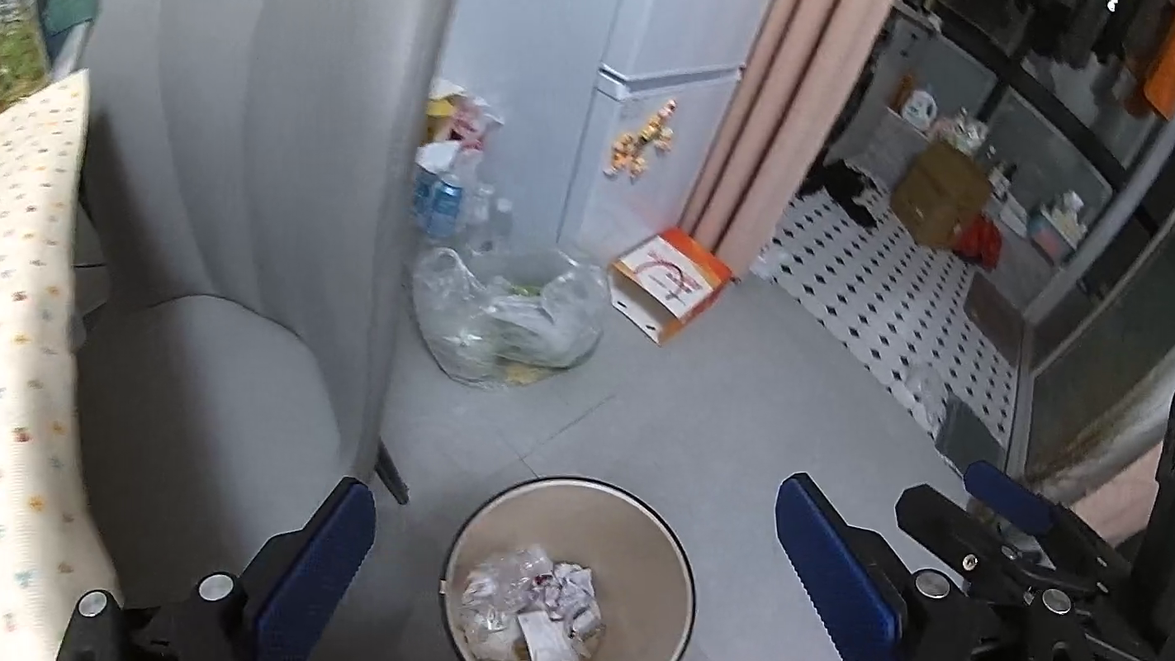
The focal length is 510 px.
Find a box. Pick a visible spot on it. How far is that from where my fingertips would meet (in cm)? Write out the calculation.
Where the fingertips would meet: at (571, 472), depth ≈ 13.1 cm
Box: at (666, 282), depth ≈ 117.2 cm
Ahead = object depth - fingertip depth = 117.2 - 13.1 = 104.1 cm
Right of the fingertips ≈ 22.0 cm
Down from the fingertips ≈ -16.9 cm
Distance = √(ahead² + right² + down²) = √(104.1² + 22.0² + (-16.9)²) = 107.7 cm
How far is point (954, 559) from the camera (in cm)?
12.2
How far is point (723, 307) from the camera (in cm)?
132.8
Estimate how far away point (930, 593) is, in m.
0.062
